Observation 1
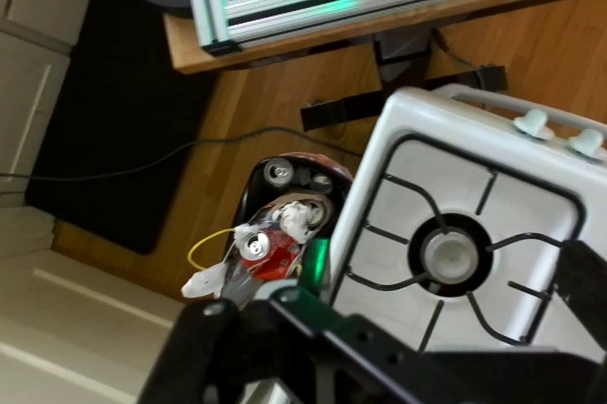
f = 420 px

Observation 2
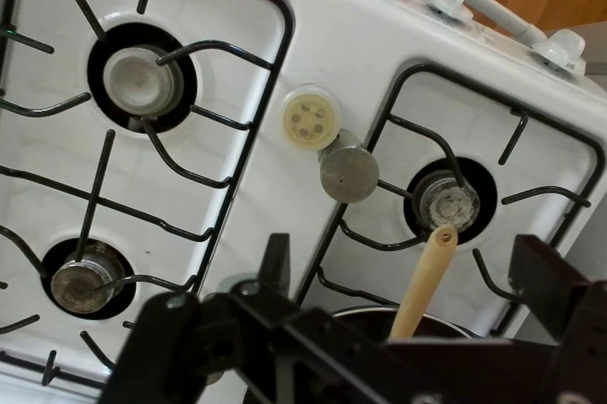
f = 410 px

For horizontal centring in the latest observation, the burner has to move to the right.
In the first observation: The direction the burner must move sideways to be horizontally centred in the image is left.
